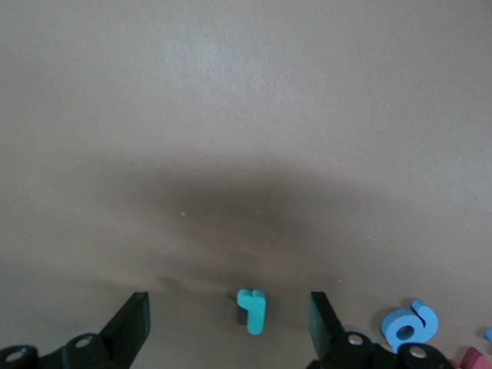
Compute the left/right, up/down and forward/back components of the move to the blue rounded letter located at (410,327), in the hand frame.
For the jaws to reach the blue rounded letter located at (410,327), they need to travel 4.4 inches to the right, 1.0 inches down and 0.7 inches forward.
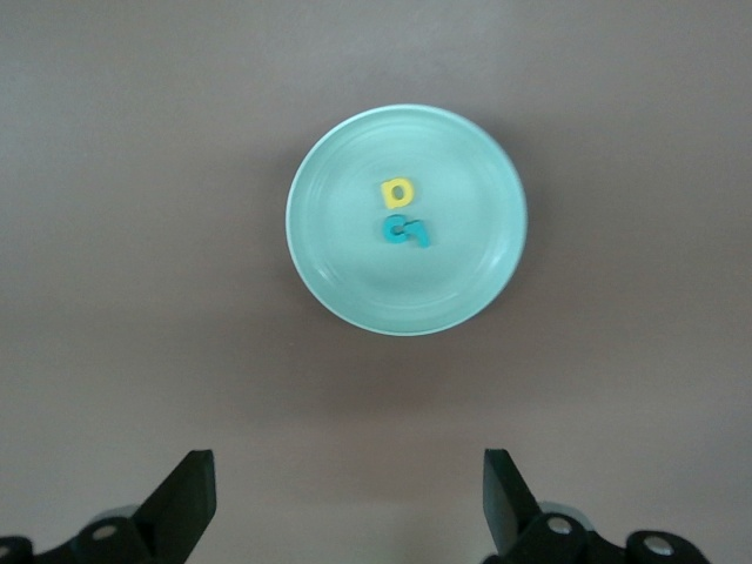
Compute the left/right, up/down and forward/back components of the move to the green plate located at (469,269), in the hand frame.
For the jaws to reach the green plate located at (469,269), they need to travel 3.5 inches to the right, 2.2 inches up and 9.8 inches forward.
